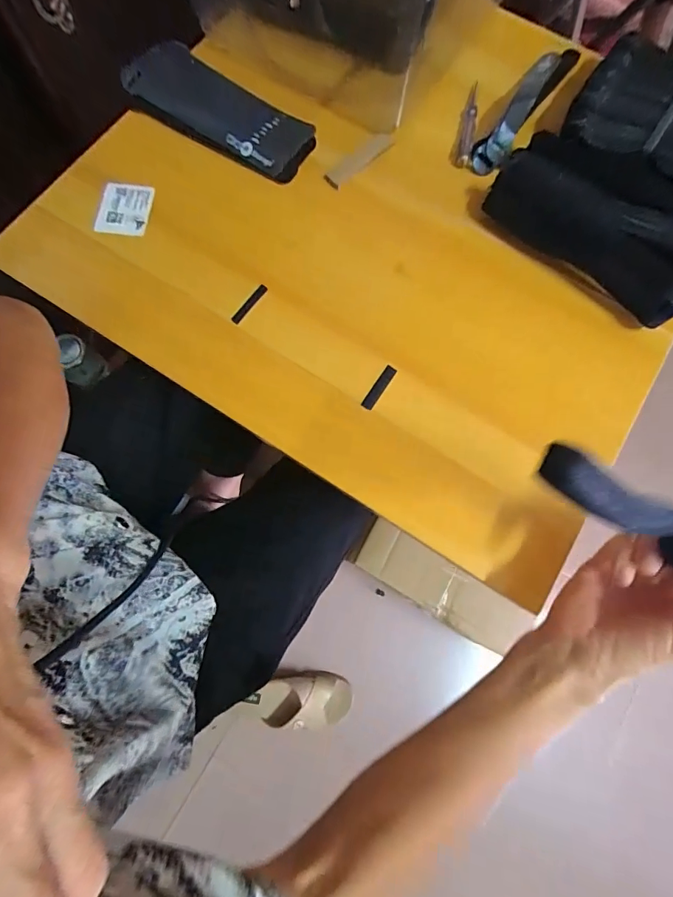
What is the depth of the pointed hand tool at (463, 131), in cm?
47.4
